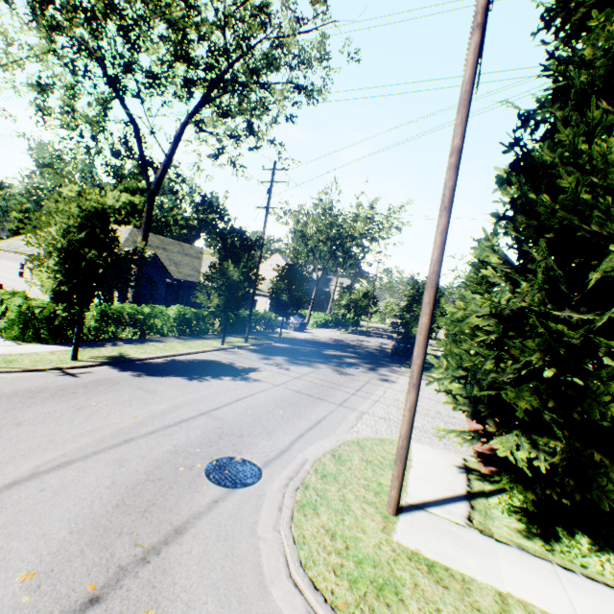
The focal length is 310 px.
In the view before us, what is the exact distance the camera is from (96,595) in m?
3.42

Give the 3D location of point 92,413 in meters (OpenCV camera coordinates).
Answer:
(-5.27, 2.61, 7.55)

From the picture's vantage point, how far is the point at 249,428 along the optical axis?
816 cm

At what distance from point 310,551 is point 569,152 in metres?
7.68

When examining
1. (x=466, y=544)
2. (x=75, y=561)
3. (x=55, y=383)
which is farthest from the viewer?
(x=55, y=383)

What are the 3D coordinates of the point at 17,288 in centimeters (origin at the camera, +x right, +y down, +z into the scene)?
(-2796, -181, 2967)

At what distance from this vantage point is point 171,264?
31.2 meters

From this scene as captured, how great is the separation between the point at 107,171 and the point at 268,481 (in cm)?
2244

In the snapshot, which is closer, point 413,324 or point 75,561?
point 75,561

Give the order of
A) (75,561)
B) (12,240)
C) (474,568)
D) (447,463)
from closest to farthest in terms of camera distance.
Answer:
1. (75,561)
2. (474,568)
3. (447,463)
4. (12,240)

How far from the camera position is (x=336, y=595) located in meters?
3.80

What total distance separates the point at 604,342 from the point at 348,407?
7.60m

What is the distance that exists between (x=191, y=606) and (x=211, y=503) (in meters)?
1.70

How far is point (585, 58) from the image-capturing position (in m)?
5.76

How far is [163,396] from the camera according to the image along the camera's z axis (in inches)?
367

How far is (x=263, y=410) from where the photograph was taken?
9.54m

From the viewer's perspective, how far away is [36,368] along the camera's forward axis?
959 cm

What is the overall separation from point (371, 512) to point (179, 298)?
30235 mm

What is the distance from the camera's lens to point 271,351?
1934 centimetres

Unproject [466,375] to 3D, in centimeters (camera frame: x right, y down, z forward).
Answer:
(321, 138, 617)

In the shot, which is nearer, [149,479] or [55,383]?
[149,479]

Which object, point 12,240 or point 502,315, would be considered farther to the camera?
point 12,240

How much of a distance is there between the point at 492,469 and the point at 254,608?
685 centimetres
